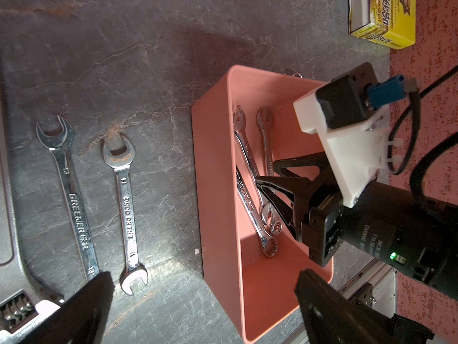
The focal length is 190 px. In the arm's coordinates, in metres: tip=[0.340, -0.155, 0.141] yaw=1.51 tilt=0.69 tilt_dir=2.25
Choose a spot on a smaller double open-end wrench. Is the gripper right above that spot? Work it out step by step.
Smaller double open-end wrench: at (57, 144)
Where the gripper would land: (142, 218)
Offset right in the picture ≈ -0.071 m
Offset up in the picture ≈ 0.070 m
Picture right, in the arm's axes = (cos(yaw), sin(yaw)) = (cos(1.51), sin(1.51)) = (0.061, 0.998)
Picture up, in the arm's axes = (-sin(yaw), cos(yaw)) = (-0.998, 0.061)
Move = offset right · picture right + offset up · picture up = -0.071 · (0.061, 0.998) + 0.070 · (-0.998, 0.061) = (-0.074, -0.067) m
New position = tip + move = (0.340, -0.155) + (-0.074, -0.067) = (0.266, -0.222) m
Length of the move = √((-0.074)² + (-0.067)²) = 0.100 m
Lined up (within 0.02 m)? 0.100 ≥ 0.02, so no
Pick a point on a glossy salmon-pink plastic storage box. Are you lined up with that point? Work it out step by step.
Glossy salmon-pink plastic storage box: at (252, 281)
Where the gripper would land: (142, 218)
Offset right in the picture ≈ 0.136 m
Offset up in the picture ≈ -0.094 m
Picture right, in the arm's axes = (cos(yaw), sin(yaw)) = (cos(1.51), sin(1.51)) = (0.061, 0.998)
Picture up, in the arm's axes = (-sin(yaw), cos(yaw)) = (-0.998, 0.061)
Move = offset right · picture right + offset up · picture up = 0.136 · (0.061, 0.998) + (-0.094) · (-0.998, 0.061) = (0.102, 0.130) m
New position = tip + move = (0.340, -0.155) + (0.102, 0.130) = (0.442, -0.025) m
Length of the move = √(0.102² + 0.130²) = 0.165 m
Lined up (within 0.02 m)? 0.165 ≥ 0.02, so no
